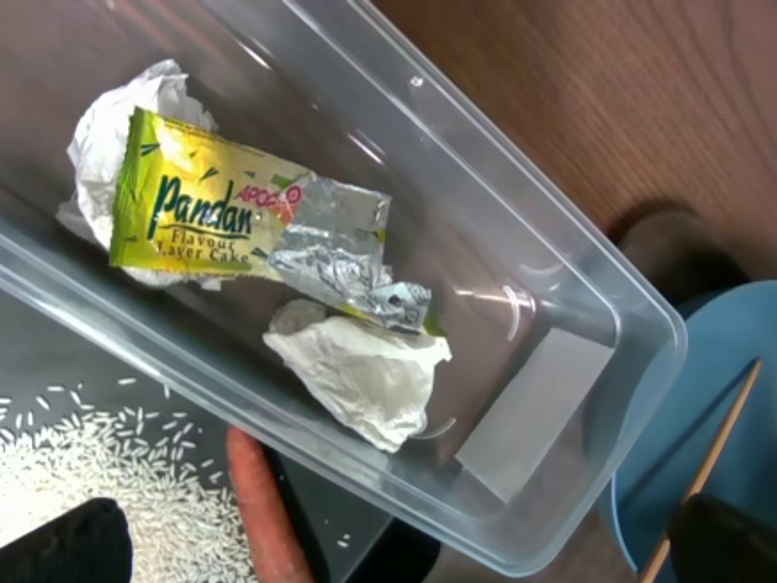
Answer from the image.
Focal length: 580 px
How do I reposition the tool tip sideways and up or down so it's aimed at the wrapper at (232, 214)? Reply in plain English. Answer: The alignment correction needed for the wrapper at (232, 214) in the gripper frame is 6.5 cm to the left and 0.9 cm up.
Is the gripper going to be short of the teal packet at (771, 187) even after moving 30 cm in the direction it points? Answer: This photo doesn't show any teal packet.
